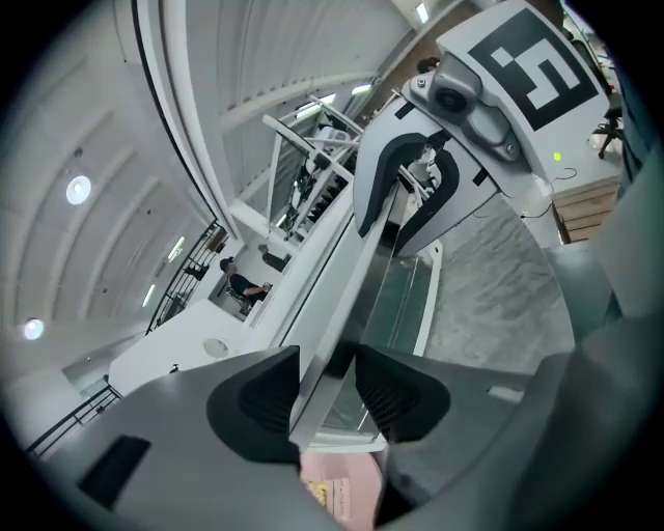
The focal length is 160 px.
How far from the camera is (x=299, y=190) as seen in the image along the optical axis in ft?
4.619

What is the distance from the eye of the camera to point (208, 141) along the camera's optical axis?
1040mm

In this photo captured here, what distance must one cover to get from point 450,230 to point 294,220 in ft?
5.931

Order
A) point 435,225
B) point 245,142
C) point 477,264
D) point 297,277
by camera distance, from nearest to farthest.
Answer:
point 435,225, point 297,277, point 477,264, point 245,142

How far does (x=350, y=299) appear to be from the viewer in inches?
4.10

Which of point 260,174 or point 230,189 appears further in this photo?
point 260,174

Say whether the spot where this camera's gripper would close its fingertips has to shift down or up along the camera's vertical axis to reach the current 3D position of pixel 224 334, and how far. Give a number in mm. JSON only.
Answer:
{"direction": "down", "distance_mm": 1398}

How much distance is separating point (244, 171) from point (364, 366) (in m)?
3.398

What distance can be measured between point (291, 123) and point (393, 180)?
1253 millimetres

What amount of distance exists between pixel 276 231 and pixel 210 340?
2721 mm

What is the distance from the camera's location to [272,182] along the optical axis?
1.383m

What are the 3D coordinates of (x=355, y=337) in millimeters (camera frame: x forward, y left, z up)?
(100, -16, -48)

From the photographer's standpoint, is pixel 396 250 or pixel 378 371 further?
pixel 396 250

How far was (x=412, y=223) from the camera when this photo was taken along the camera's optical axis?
12.3 centimetres

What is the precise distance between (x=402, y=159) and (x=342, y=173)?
99.3 centimetres

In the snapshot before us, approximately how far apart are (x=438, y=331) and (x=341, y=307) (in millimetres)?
249

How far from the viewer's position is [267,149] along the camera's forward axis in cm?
254.3

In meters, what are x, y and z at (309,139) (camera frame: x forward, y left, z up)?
(0.866, 0.143, 0.841)

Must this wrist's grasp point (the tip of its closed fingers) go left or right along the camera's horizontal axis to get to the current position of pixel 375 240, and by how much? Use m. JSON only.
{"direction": "right", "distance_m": 0.026}

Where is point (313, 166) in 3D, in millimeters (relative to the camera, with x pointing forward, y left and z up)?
(1008, 125, 718)

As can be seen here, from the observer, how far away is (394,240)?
0.432 ft

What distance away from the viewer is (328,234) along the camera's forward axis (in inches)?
7.74

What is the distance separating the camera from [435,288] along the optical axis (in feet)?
0.898

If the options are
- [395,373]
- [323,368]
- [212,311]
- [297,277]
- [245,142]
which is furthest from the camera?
[212,311]

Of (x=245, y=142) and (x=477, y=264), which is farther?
(x=245, y=142)

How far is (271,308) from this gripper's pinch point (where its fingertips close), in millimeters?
81

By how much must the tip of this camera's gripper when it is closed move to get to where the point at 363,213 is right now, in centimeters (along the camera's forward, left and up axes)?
(1.8, -1.9, 9.9)
